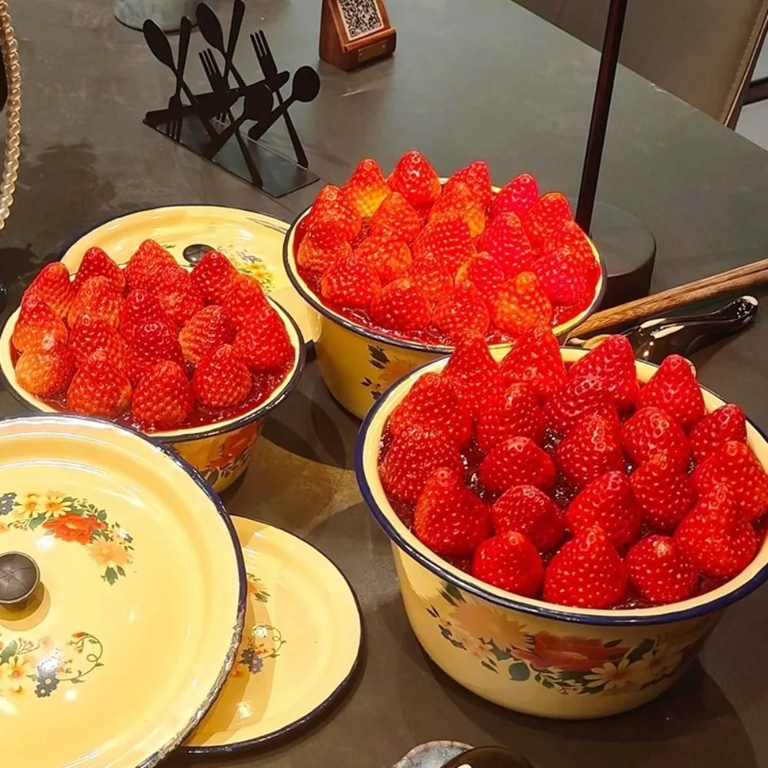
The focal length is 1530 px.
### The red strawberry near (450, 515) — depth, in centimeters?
65.7

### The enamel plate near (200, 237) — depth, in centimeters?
95.4

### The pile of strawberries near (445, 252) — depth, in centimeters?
81.6

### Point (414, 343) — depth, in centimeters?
77.4

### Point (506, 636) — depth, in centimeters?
66.1

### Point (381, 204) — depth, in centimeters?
85.0

